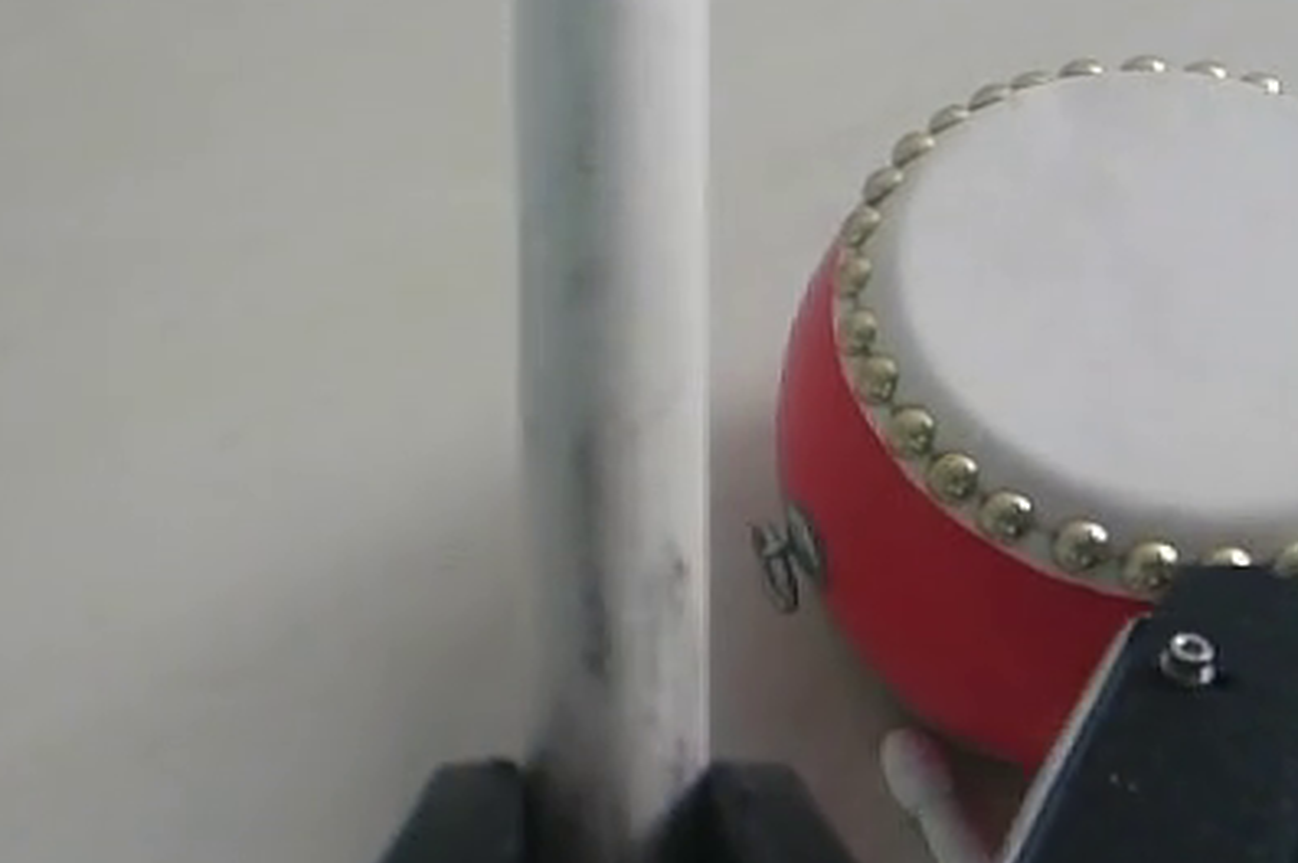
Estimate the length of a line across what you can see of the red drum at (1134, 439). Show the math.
True size ≈ 14.2 cm
Edges: (1026, 764), (1256, 76)
Apparent size = √((1256 − 1026)² + (764 − 76)²) = 725 px
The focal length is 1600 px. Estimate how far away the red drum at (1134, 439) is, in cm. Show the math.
Depth = focal length × true size ÷ apparent size = 1600 × 14.2 ÷ 725 = 31.3 cm
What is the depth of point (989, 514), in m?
0.27
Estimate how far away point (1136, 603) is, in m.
0.27
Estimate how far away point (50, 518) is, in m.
0.41
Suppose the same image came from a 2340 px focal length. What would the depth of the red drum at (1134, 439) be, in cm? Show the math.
Depth = focal length × true size ÷ apparent size = 2340 × 14.2 ÷ 725 = 45.8 cm
